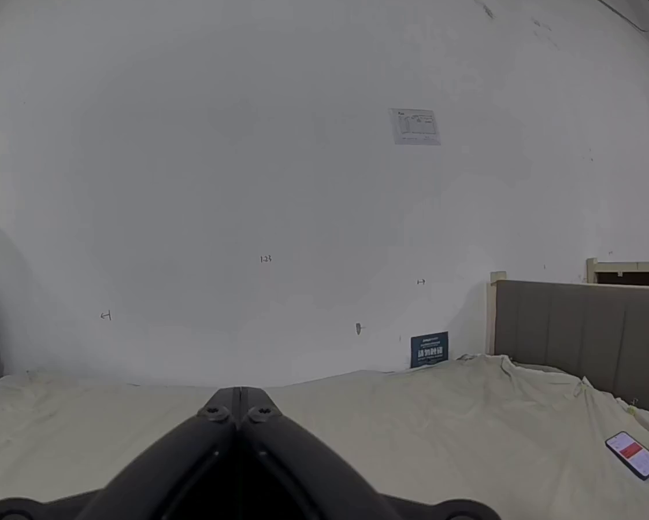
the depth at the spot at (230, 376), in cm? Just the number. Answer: 114.2
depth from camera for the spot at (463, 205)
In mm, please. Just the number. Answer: 1348
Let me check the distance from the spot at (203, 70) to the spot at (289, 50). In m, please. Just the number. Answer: 0.375
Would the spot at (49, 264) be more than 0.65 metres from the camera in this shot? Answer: Yes
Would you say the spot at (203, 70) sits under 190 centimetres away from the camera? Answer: Yes
